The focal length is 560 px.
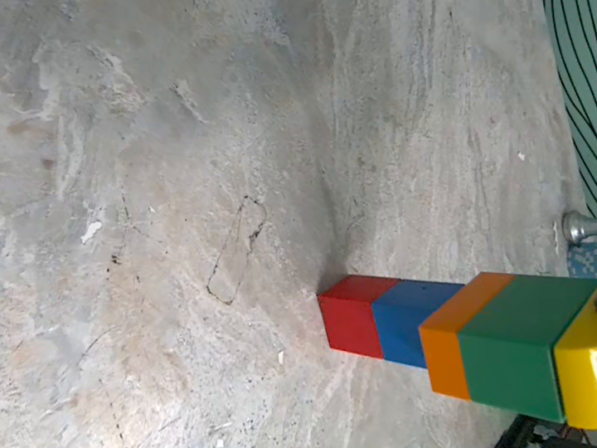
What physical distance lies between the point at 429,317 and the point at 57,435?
17.7 cm

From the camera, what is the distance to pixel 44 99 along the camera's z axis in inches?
8.79

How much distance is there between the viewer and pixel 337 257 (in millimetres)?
353

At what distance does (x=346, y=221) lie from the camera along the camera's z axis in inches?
14.20

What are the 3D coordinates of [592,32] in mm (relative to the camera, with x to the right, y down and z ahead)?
(323, -202, 651)

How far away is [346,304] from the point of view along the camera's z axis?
32.5 centimetres

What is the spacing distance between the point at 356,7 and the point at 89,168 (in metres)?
0.220

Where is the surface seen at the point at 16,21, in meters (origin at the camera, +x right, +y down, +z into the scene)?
(-0.118, -0.079, 0.215)

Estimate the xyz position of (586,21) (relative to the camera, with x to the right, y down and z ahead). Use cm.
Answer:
(31.6, -21.3, 64.8)

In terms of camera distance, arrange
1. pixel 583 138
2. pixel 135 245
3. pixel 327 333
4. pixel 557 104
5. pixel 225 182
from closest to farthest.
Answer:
pixel 135 245
pixel 225 182
pixel 327 333
pixel 557 104
pixel 583 138

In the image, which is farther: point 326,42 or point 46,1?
point 326,42

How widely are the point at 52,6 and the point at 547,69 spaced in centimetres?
52.4

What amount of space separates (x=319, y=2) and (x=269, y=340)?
0.644 ft

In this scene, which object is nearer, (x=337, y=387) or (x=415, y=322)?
(x=415, y=322)

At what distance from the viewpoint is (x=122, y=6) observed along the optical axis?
0.250 metres

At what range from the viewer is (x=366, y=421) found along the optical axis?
370mm

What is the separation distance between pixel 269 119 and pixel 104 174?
107 millimetres

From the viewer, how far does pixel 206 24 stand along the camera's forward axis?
28.5 centimetres

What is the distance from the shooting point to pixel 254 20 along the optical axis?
30.9cm

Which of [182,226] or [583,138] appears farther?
[583,138]

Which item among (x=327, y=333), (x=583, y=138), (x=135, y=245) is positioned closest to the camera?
(x=135, y=245)

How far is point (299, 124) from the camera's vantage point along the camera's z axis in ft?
1.093

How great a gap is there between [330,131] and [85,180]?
6.53 inches
